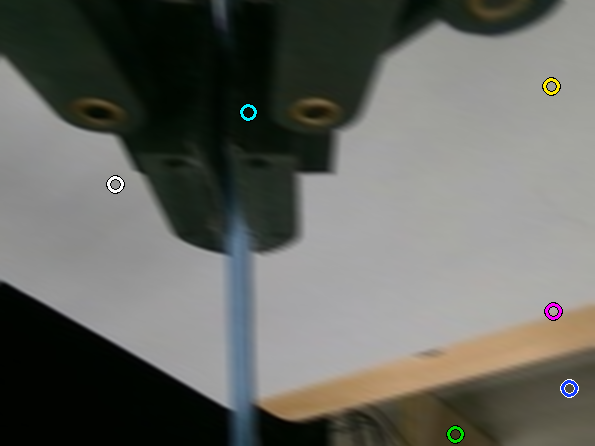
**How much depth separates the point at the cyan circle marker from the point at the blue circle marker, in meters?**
1.600

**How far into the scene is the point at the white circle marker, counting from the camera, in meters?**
0.416

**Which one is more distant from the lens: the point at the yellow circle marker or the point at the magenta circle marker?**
point at the magenta circle marker

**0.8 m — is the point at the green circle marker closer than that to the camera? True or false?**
False

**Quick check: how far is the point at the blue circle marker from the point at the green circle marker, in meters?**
0.381

